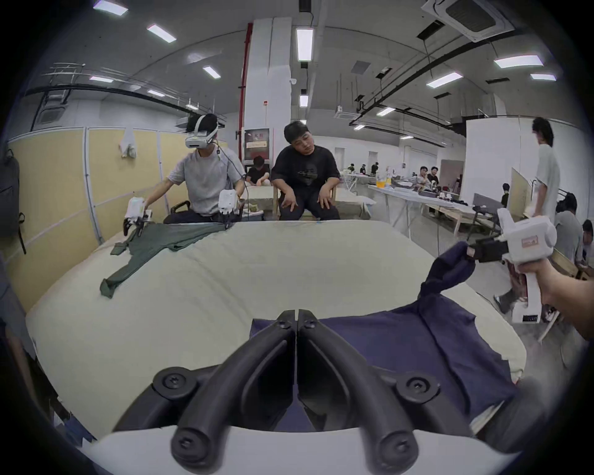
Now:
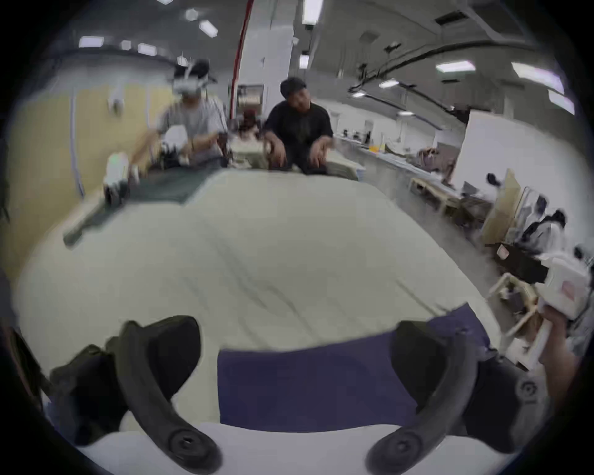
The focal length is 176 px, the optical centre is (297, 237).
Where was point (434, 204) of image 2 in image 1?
[448, 225]
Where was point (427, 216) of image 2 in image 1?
[442, 240]
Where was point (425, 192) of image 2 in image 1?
[438, 214]
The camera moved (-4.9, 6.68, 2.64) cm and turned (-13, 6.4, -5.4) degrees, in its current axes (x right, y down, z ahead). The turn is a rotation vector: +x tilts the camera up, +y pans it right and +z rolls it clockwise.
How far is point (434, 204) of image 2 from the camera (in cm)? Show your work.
Same point in image 1: (448, 225)
Lens distortion: too large to triangulate
Depth ≈ 288.4 cm
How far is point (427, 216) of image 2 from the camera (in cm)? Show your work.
Same point in image 1: (442, 240)
Lens distortion: too large to triangulate
Depth ≈ 217.8 cm
